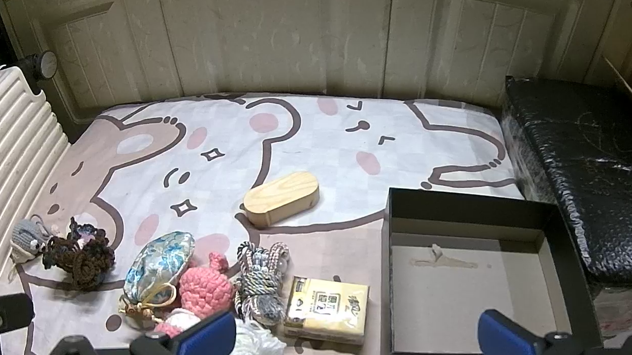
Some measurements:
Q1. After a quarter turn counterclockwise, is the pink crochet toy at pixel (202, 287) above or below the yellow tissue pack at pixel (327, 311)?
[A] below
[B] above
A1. A

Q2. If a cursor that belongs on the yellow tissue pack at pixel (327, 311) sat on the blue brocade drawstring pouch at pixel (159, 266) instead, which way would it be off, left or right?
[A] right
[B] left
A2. B

